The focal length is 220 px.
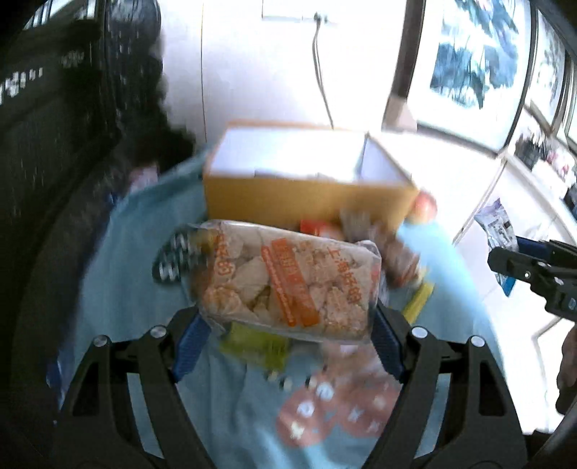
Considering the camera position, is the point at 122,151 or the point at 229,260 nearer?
the point at 229,260

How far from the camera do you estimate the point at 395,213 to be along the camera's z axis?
33.6 cm

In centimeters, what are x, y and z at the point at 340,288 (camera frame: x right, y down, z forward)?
(2.3, 2.5, 9.1)

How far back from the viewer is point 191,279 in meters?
0.290

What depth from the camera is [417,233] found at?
16.01 inches

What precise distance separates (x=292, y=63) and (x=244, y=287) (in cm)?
50.9

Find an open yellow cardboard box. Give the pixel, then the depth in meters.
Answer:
(310,191), 0.296 meters

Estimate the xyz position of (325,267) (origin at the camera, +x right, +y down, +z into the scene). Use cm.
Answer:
(1.6, 1.6, 9.4)

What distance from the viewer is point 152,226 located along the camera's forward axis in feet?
1.179

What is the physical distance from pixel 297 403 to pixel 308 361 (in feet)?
0.186

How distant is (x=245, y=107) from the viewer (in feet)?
1.529

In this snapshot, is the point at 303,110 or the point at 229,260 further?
the point at 303,110

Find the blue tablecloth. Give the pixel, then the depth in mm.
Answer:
[119,289], 262 mm

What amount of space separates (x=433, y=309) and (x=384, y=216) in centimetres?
17.8

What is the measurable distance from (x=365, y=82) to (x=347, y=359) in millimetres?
583

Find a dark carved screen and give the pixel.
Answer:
(54, 126)

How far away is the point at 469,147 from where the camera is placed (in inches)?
23.59

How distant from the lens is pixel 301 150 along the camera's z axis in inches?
19.05

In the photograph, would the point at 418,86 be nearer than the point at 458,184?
Yes

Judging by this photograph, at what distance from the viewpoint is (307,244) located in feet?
0.318
